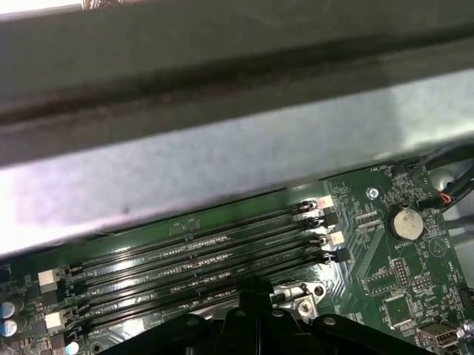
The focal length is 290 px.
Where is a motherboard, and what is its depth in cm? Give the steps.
Pixel: (363, 233)
Edge pixels: (9, 260), (457, 259)
Size in the image = √((457 − 9)² + (260 − 259)²) = 448 px
Actual size ≈ 26.9 cm
Depth = focal length × actual size ÷ size in the image = 290 × 26.9 ÷ 448 = 17.4 cm
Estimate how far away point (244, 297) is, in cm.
12.7
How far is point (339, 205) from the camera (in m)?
0.184
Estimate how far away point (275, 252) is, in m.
0.173
